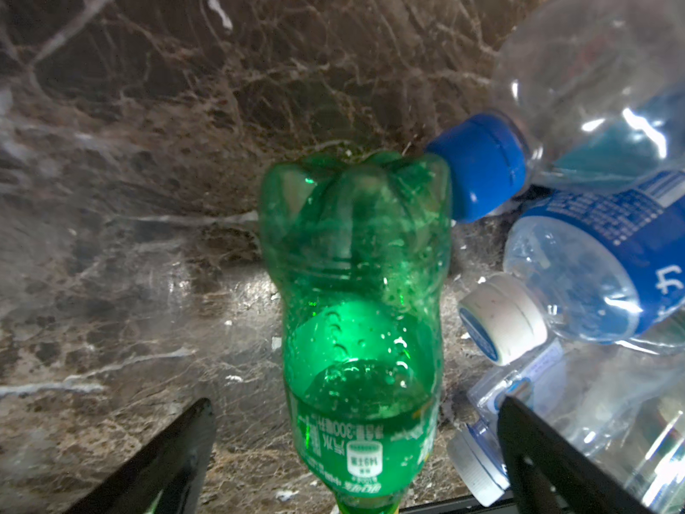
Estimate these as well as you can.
Operator: Say whether the white cap at (502,318) is less than 3.1 centimeters from the pincer tips. Write 1 for yes and 0 for no.
Robot: 0
Operator: my fingertips and the blue cap at (478,168), less than 20 centimeters apart? Write 1 for yes and 0 for no.
Robot: 1
